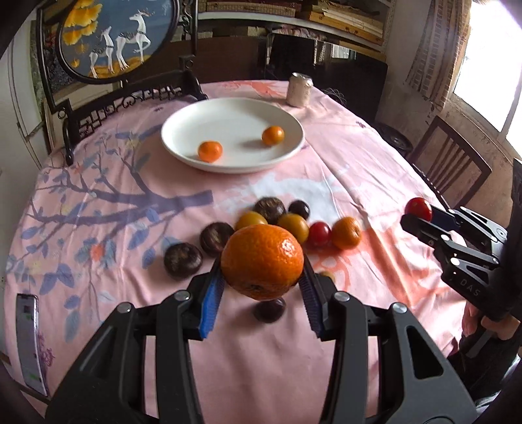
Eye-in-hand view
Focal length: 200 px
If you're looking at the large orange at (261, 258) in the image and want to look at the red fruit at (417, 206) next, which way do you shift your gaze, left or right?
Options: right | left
right
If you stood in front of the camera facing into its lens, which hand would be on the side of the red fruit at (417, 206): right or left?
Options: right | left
left
